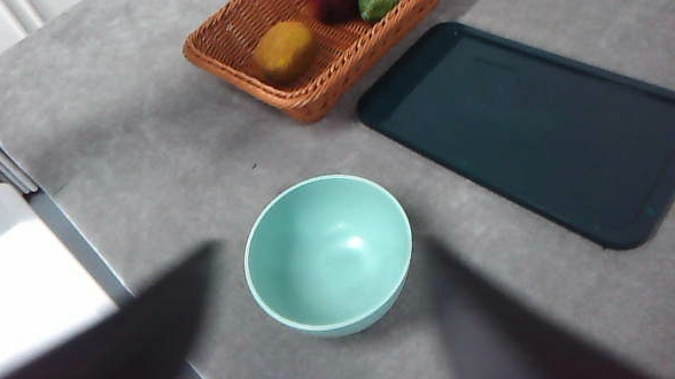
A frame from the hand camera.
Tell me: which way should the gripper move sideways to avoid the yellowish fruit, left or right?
right

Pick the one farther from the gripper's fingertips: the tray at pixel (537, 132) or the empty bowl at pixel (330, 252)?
the tray

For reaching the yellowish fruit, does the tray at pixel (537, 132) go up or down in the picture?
up

